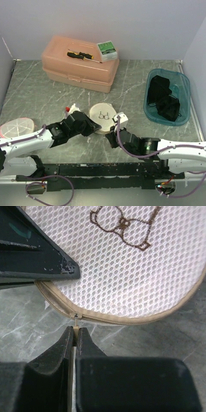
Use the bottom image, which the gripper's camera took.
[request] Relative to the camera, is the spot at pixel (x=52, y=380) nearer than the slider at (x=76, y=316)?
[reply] Yes.
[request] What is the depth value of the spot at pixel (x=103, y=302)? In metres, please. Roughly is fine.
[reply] Approximately 0.15m.
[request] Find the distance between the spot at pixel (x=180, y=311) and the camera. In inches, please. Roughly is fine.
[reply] Approximately 10in.
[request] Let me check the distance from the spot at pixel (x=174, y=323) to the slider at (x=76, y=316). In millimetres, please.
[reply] Approximately 146mm.
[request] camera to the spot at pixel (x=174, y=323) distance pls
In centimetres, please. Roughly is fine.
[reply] Approximately 24cm.
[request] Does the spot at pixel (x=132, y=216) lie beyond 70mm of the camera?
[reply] Yes.
